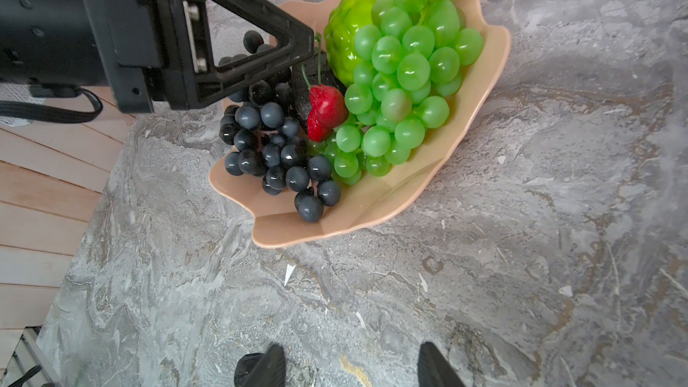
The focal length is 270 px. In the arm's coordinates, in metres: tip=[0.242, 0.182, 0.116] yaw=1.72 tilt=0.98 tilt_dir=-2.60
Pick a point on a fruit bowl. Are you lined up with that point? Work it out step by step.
Fruit bowl: pixel (278, 215)
Spot straight below the gripper: (423, 344)
Offset right in the picture ≈ -0.094 m
Offset up in the picture ≈ 0.089 m
Picture right, in the arm's axes = (cos(yaw), sin(yaw)) = (cos(1.72), sin(1.72)) = (-0.149, 0.989)
Picture up, in the arm's axes = (-sin(yaw), cos(yaw)) = (-0.989, -0.149)
Move = offset right × picture right + offset up × picture up = -0.094 × (-0.149, 0.989) + 0.089 × (-0.989, -0.149) = (-0.074, -0.106) m
Target = tip + move = (0.242, 0.182) + (-0.074, -0.106) = (0.168, 0.076) m
Length of the move = √((-0.074)² + (-0.106)²) = 0.129 m
Lined up (within 0.02 m)? 0.129 ≥ 0.02, so no
